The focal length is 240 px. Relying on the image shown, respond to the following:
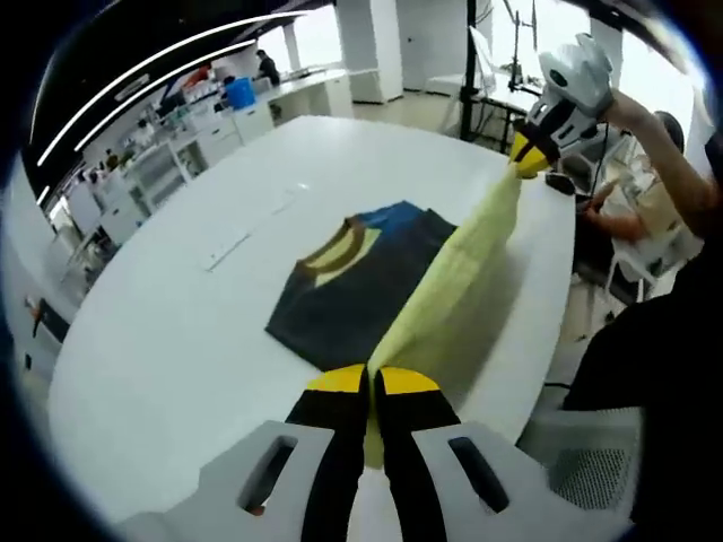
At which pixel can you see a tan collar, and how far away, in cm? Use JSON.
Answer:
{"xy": [339, 248], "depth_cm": 39.2}

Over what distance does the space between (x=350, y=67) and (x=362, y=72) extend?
1.01 m

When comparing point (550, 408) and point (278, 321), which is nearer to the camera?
point (550, 408)

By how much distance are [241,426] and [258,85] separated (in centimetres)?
367.7

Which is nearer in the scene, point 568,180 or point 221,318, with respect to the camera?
point 221,318

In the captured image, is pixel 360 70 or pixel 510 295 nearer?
pixel 510 295

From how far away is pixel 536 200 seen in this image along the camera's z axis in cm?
43.7

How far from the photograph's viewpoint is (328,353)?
0.937ft

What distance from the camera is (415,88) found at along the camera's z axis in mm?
3728

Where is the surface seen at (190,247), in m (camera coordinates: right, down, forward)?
(-0.439, -0.046, 0.459)

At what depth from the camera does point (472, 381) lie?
0.25m

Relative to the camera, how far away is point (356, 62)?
2936 mm

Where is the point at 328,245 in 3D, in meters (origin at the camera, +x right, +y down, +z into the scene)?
(-0.074, -0.036, 0.402)

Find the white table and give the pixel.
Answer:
(170,339)

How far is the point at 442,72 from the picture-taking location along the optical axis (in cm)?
320.9

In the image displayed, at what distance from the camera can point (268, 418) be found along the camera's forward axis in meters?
0.24

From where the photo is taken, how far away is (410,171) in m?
0.53

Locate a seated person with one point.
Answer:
(621, 203)

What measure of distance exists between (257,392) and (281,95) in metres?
2.62

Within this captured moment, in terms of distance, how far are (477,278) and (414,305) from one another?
0.08m
